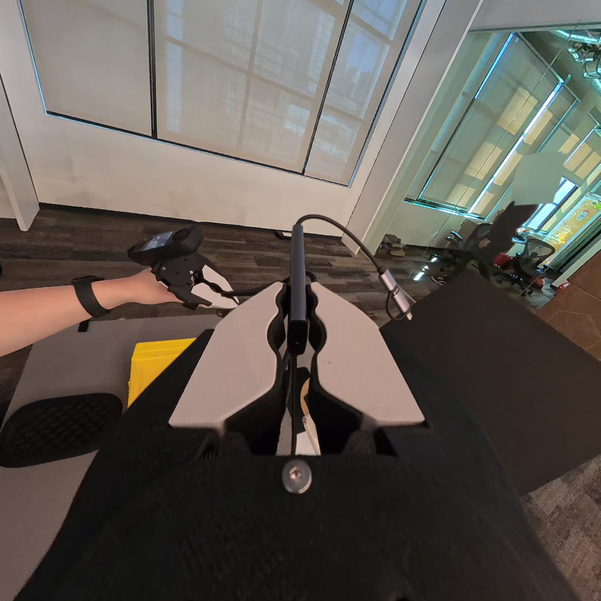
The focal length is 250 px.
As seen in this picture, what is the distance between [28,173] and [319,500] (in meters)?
3.124

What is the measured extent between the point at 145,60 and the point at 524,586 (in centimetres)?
298.1

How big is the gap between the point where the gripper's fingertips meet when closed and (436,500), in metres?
0.111

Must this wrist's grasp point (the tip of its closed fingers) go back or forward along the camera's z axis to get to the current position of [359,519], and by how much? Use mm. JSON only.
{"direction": "back", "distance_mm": 101}

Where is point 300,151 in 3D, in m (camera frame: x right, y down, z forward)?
(-0.002, -1.693, 2.869)

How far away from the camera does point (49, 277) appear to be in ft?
5.550

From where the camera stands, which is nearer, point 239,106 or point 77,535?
point 77,535

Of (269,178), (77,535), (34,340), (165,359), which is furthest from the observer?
(269,178)

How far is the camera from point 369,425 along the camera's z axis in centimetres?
6.4

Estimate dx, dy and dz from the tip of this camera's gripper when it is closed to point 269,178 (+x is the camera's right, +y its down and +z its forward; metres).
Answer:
(-0.353, -1.372, 2.698)

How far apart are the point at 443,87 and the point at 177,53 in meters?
2.634

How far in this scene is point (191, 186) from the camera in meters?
2.577

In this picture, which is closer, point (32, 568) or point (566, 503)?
point (32, 568)

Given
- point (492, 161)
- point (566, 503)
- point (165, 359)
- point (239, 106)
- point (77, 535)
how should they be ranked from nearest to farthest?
point (77, 535) → point (165, 359) → point (566, 503) → point (239, 106) → point (492, 161)

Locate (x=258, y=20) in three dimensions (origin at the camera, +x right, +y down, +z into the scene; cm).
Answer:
(-34.9, -230.4, 207.5)

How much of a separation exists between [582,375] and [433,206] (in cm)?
464.5

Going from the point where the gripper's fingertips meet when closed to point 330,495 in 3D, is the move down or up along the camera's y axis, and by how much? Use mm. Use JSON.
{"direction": "down", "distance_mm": 43}

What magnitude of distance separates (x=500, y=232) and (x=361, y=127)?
77.05 inches

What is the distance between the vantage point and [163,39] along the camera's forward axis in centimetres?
193.6

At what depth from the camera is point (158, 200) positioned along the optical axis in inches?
100.06

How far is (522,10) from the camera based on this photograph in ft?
6.654

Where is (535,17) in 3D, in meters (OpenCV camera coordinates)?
(1.836, -2.210, 1.970)

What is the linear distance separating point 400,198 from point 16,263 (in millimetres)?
3772

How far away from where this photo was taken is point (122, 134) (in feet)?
6.958

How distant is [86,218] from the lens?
2304mm

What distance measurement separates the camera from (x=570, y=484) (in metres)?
1.676
